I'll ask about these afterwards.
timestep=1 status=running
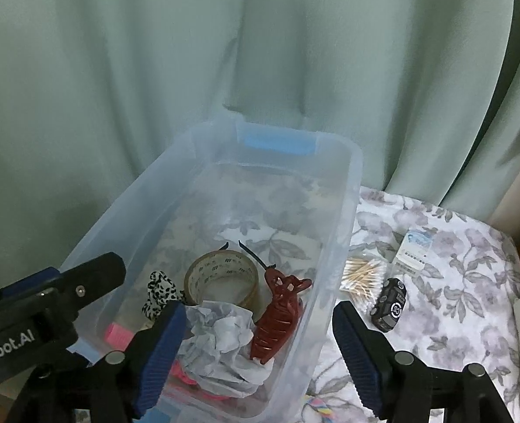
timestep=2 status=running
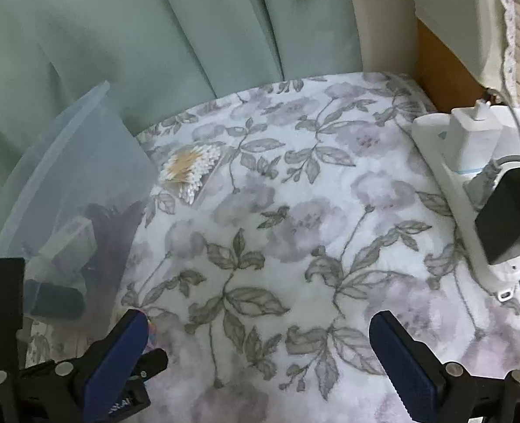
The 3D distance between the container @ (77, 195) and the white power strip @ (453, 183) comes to 36.0 cm.
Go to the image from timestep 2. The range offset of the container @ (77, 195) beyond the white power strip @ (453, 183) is 5.0 cm.
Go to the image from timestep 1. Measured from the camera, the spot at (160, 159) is 28.1 cm away.
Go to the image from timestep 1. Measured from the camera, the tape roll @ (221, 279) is 35.0 cm away.
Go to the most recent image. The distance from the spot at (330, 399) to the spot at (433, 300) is 10.5 cm.
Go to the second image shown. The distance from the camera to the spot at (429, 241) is 19.1 cm.
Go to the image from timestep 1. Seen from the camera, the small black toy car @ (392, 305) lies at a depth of 27.6 cm.
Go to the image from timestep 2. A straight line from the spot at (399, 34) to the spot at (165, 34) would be 34.9 cm long.
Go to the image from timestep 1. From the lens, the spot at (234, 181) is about 38.1 cm away.
